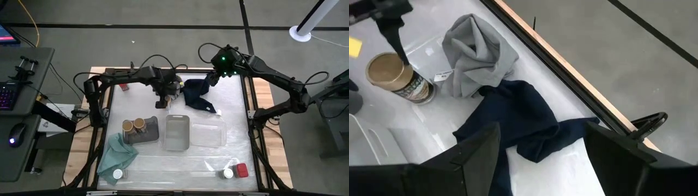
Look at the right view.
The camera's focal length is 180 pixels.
Lining my fingers up with the navy cloth at column 523, row 125 takes a sideways move of 16 mm left.
Along where the gripper points, the separation between its tips and the navy cloth at column 523, row 125 is 170 mm.
